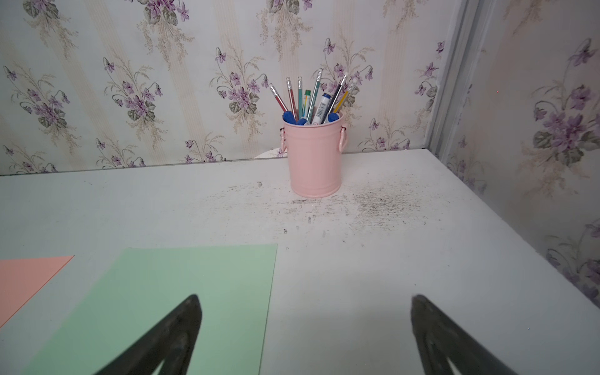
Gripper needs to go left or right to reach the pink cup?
Right.
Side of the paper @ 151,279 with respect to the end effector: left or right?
Left.
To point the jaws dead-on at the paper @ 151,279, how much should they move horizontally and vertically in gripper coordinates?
Left 18.0 cm / down 11.5 cm.
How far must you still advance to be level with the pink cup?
~24.7 cm.
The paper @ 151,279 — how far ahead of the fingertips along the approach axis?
~11.2 cm.
